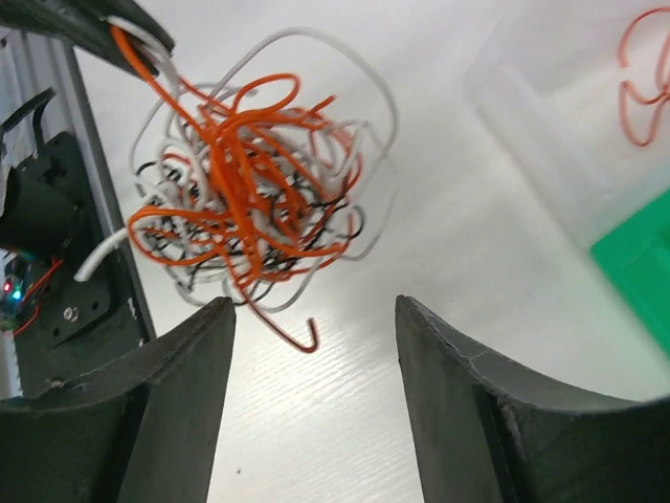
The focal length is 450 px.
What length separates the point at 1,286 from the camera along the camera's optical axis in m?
0.385

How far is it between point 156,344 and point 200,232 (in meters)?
0.056

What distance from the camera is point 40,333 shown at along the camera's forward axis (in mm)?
345

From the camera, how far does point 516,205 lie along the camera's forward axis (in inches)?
10.46

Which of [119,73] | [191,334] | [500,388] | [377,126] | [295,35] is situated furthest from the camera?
[119,73]

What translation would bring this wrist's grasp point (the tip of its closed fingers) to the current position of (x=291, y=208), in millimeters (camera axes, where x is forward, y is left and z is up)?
(-10, 6, 31)

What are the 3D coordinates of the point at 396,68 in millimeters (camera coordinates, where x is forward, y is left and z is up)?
(322, -43, 129)

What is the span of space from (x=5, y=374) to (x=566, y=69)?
0.463m

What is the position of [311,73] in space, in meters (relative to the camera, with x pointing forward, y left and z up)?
(0.346, 0.018, 0.136)

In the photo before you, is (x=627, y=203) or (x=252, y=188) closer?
(x=252, y=188)

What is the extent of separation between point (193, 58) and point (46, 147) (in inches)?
6.41

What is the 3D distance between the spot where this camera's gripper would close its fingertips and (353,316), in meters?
0.131

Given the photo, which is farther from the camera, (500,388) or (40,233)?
(40,233)

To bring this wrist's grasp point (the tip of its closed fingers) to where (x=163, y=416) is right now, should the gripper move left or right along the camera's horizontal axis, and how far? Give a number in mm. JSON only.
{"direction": "left", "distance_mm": 24}

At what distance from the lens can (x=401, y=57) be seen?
324 millimetres

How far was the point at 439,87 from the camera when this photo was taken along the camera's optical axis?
0.306m

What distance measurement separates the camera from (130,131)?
0.395m

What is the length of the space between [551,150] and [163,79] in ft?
0.614

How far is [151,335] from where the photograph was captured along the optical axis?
0.327 meters

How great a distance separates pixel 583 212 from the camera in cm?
22.0

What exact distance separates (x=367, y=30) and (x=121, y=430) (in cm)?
34.1

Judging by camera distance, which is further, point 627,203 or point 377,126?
point 377,126

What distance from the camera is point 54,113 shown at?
0.437m

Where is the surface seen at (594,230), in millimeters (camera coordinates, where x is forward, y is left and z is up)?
(217, -122, 10)

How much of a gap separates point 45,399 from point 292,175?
0.091 meters

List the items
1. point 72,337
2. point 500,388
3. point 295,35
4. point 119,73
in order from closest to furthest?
point 500,388 < point 72,337 < point 295,35 < point 119,73

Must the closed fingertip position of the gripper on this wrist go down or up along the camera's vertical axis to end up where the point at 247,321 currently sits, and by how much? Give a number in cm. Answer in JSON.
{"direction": "down", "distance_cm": 2.9}
